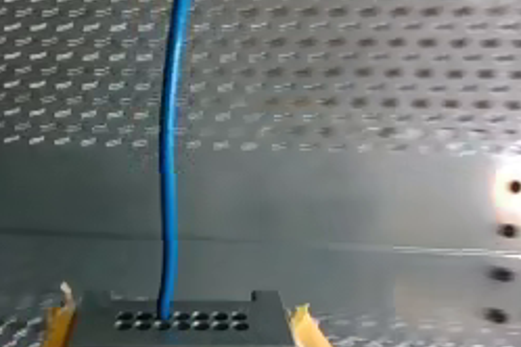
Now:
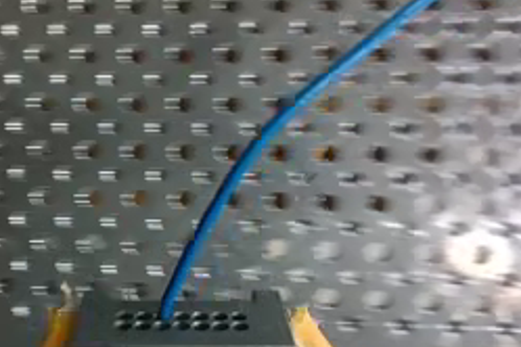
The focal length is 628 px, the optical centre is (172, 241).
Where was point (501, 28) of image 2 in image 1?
out of view
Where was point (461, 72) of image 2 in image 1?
out of view
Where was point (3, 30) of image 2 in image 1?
out of view
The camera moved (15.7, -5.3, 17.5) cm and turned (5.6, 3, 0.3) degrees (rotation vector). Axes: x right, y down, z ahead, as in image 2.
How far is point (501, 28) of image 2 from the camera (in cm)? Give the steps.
Match in image 1: out of view, so can't triangulate
Depth ≈ 24.9 cm
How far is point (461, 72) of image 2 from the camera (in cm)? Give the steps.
Match in image 1: out of view, so can't triangulate
Depth ≈ 25.1 cm
